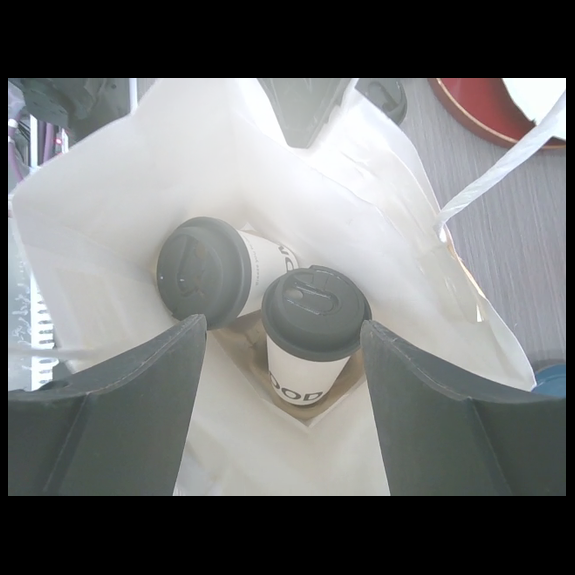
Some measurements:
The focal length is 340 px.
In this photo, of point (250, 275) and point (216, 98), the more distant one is point (250, 275).
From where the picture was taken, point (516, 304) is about 42 cm away.
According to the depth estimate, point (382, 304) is 26 cm from the camera.
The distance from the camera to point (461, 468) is 7 cm.
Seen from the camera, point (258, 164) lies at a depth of 23 cm.
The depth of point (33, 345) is 38 cm.
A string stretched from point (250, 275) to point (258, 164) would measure 8 cm.
